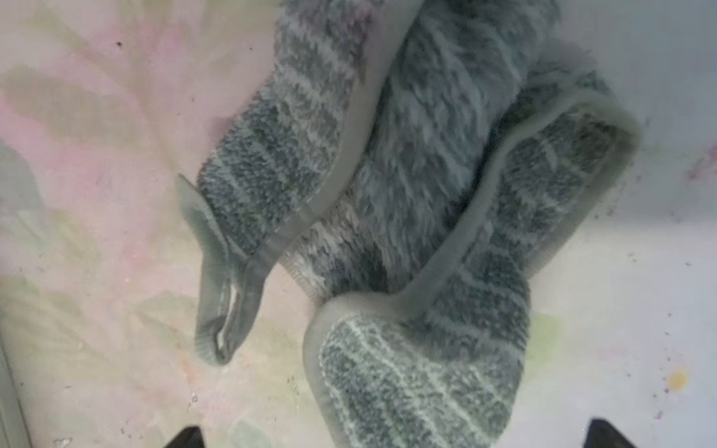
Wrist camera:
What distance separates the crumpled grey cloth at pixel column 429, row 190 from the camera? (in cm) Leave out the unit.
10.0
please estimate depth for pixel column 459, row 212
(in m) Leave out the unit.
0.102
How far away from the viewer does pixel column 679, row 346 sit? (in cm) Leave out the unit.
15.3
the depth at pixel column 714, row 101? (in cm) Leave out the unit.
13.0
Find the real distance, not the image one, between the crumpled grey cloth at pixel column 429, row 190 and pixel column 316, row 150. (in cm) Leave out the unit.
3.4
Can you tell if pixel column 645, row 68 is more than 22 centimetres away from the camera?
No.
